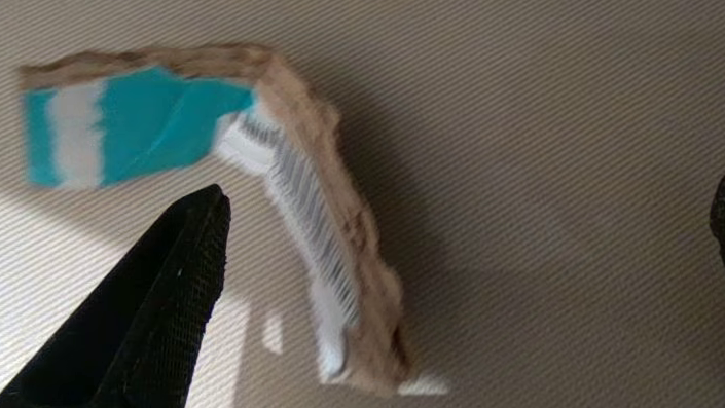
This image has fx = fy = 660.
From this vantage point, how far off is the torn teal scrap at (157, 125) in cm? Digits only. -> 17.2
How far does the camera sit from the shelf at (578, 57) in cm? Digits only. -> 19.7
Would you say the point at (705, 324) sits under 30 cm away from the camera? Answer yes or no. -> yes
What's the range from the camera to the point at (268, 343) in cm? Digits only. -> 17.1
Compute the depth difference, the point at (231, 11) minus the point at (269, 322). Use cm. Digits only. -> 3.3
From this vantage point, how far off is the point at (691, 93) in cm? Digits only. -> 19.1
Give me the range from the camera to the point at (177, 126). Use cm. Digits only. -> 17.2
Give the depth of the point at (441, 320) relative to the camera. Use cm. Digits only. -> 17.1
